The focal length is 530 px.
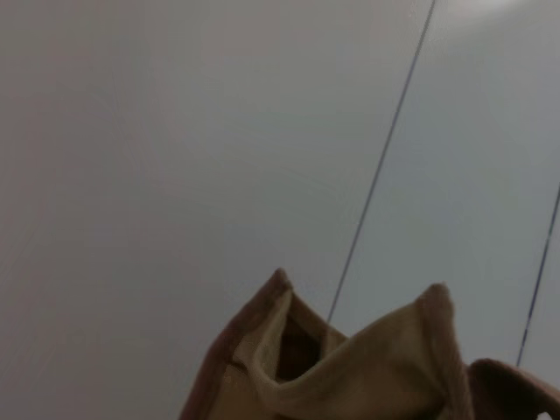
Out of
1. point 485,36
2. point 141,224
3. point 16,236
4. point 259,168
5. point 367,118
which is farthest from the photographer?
point 485,36

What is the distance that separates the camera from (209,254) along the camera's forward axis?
483mm

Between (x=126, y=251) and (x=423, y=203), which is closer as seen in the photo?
(x=126, y=251)

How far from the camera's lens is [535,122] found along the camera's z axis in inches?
32.31

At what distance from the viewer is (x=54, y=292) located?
408 mm

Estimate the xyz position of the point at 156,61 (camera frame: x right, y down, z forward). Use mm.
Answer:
(-99, -126, 449)

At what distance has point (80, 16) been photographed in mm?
412

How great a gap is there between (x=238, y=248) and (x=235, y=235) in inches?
0.48

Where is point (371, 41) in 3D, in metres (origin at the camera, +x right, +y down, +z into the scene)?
(0.108, -0.190, 0.597)

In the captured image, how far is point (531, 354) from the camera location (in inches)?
31.03

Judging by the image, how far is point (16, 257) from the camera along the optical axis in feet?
1.284

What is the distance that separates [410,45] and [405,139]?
112 mm

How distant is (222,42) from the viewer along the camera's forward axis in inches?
19.10

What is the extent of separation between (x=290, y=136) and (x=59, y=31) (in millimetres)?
227

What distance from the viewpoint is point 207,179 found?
480 millimetres

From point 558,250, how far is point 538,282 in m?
0.058

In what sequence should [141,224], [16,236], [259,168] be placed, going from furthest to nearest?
1. [259,168]
2. [141,224]
3. [16,236]

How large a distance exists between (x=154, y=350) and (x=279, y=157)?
0.703 ft

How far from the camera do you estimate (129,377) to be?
443 millimetres

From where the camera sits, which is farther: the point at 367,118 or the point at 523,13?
the point at 523,13

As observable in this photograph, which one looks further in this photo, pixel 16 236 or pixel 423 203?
pixel 423 203

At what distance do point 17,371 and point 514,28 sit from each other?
0.760 meters

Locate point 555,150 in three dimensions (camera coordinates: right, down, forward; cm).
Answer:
(44.9, -10.0, 86.0)
